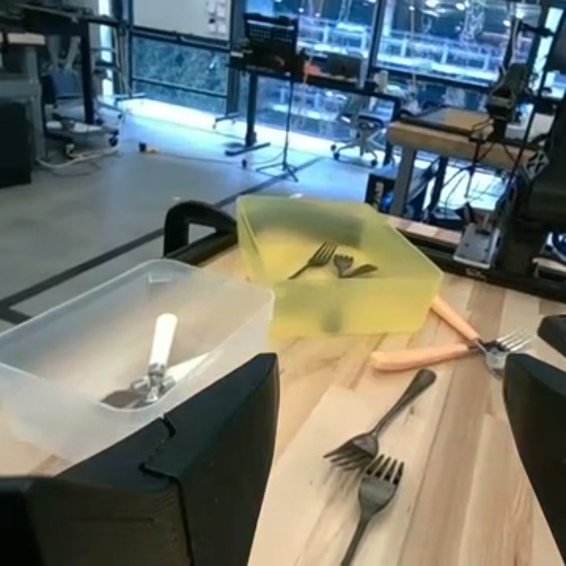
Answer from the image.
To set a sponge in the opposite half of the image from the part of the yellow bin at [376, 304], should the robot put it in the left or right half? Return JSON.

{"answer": "left"}

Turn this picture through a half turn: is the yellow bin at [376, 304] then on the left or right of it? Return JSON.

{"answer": "left"}

